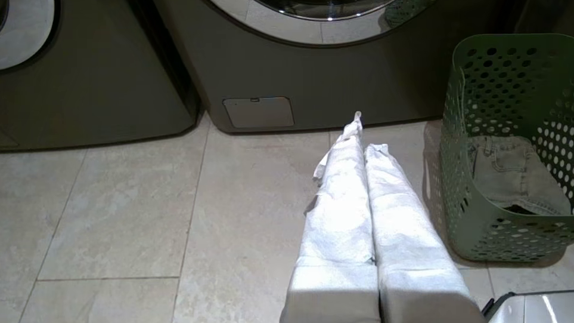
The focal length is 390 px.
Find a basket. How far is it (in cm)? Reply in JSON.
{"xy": [531, 82], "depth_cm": 78.4}
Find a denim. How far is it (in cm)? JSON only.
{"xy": [515, 182], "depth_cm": 76.7}
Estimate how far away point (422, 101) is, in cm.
90.9
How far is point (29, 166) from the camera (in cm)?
97.8
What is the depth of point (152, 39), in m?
0.77
